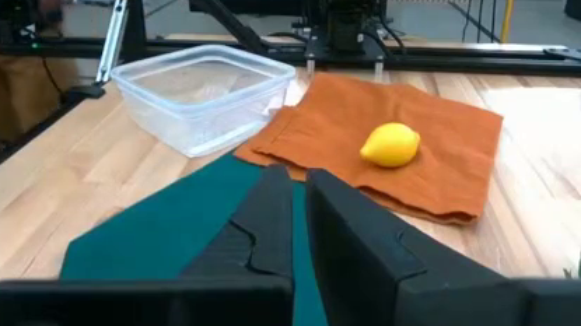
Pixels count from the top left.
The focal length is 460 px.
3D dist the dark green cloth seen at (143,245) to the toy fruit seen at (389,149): 243mm
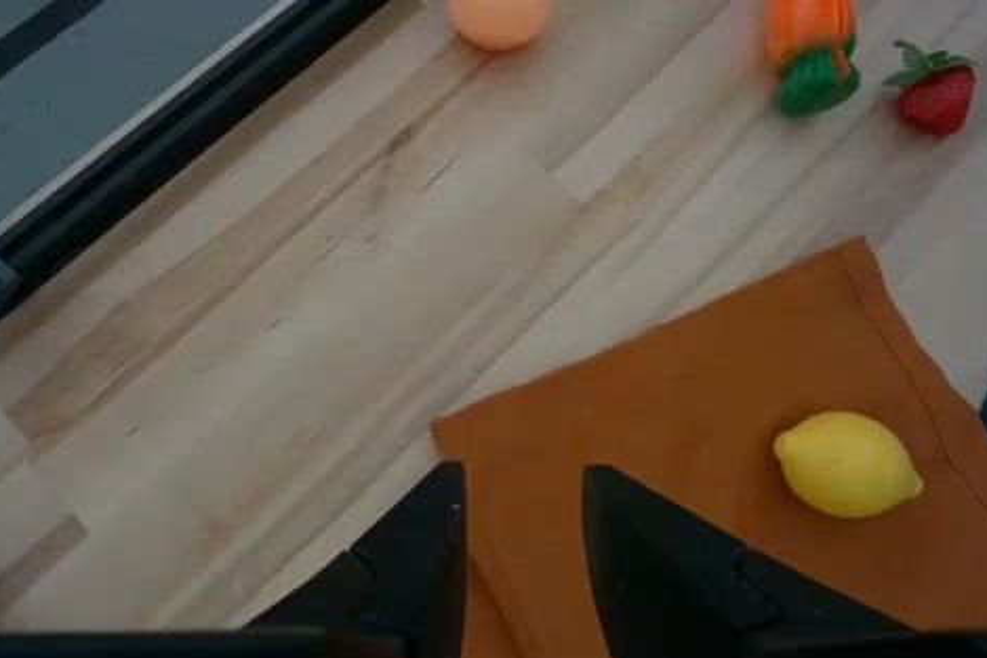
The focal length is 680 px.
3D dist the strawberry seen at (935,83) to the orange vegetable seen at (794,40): 72mm
